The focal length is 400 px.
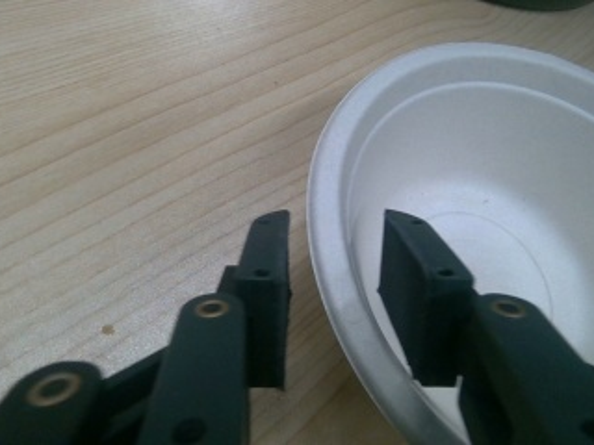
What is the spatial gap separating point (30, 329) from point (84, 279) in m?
0.019

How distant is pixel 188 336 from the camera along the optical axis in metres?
0.063

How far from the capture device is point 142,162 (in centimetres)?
14.0

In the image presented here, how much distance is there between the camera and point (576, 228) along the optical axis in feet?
0.483

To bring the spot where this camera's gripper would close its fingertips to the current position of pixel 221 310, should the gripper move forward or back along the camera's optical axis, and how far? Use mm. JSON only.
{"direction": "back", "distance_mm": 43}

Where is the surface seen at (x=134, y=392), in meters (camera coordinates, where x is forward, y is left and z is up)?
(0.065, 0.026, -0.028)

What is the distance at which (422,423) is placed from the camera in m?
0.066

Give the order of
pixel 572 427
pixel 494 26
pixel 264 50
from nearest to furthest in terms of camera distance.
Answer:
1. pixel 572 427
2. pixel 264 50
3. pixel 494 26

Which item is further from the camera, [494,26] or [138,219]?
[494,26]

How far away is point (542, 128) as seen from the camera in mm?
140

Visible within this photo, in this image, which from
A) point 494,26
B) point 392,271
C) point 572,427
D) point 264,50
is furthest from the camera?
point 494,26

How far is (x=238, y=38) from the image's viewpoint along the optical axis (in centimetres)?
17.5

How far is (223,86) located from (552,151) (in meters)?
0.125

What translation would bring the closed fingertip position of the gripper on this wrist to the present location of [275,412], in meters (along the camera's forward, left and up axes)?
(0.002, 0.015, -0.047)

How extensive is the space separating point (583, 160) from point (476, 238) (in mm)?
45

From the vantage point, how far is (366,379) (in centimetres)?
7.9

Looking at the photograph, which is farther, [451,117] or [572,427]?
[451,117]

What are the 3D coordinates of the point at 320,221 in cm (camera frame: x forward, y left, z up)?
(9.2, -0.5, 0.0)

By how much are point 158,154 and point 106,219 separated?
29 millimetres

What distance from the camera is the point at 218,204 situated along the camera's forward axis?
139 mm

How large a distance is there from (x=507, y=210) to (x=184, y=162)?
123 millimetres

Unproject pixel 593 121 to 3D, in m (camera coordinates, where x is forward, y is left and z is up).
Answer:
(0.135, -0.099, 0.034)

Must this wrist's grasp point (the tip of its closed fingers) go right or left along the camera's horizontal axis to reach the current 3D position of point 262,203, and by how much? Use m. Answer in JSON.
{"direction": "left", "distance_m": 0.021}

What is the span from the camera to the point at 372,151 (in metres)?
0.124

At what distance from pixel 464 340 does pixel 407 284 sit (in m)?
0.015

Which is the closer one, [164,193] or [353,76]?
[164,193]

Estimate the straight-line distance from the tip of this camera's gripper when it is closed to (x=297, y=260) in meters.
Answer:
0.024
